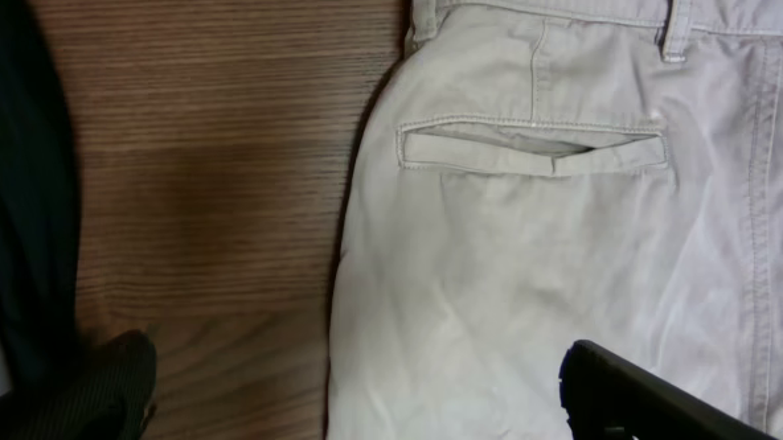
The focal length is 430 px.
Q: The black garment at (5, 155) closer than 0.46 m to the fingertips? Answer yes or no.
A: yes
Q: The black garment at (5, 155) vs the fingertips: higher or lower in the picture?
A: higher
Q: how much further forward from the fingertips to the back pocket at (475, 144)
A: 14.6 cm
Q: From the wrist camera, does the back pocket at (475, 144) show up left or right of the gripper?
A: right
